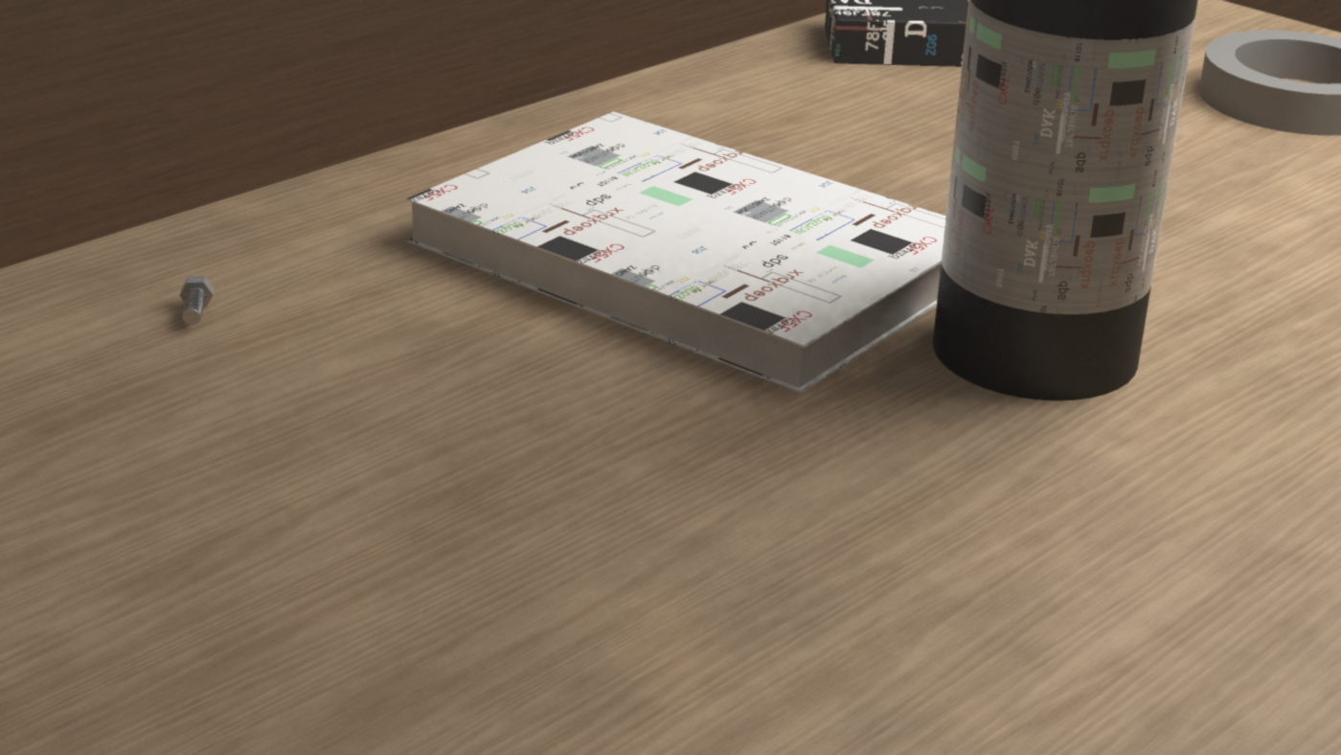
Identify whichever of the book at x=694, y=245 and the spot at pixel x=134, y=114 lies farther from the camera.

spot at pixel x=134, y=114

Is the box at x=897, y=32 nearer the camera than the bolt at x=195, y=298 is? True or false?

false

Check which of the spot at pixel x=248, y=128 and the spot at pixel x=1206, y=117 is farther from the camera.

spot at pixel x=248, y=128

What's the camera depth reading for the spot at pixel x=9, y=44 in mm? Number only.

3322

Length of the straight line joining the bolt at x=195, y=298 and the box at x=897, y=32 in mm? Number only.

490

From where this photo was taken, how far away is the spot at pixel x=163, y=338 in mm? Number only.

845

